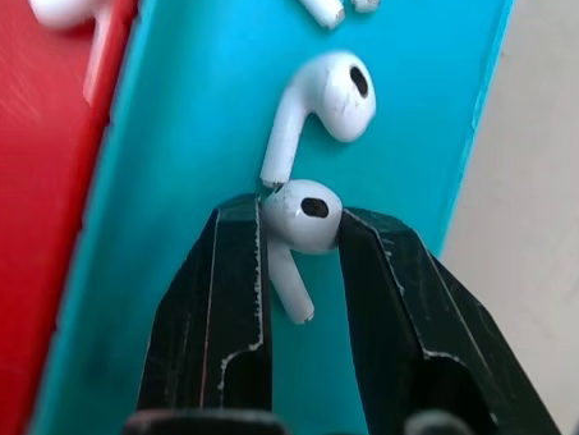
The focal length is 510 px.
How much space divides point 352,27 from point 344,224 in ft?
0.15

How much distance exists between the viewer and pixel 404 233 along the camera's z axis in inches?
3.24

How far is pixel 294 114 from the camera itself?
0.350 ft

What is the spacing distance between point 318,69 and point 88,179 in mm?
50

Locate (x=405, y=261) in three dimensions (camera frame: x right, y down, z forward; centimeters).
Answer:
(1.7, 0.6, 7.5)

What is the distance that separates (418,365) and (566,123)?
0.09 meters

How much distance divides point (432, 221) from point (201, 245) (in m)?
0.06

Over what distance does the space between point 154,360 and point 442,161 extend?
0.08 m

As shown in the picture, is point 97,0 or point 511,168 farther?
point 511,168

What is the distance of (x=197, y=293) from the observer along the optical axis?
68 millimetres

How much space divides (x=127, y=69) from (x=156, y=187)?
26 mm

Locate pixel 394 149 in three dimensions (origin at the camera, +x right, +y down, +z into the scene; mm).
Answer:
(23, -15, 113)

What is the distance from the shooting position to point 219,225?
82 millimetres

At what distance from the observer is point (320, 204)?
3.79 inches

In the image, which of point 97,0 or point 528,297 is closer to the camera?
point 97,0

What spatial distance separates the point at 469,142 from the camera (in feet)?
0.38

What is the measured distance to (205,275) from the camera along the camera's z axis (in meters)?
0.07

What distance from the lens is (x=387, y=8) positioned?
0.362 ft

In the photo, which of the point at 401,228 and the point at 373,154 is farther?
the point at 373,154

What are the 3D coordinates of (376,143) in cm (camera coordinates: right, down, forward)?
(1.9, -1.6, 11.3)

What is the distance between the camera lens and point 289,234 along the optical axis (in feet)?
0.31
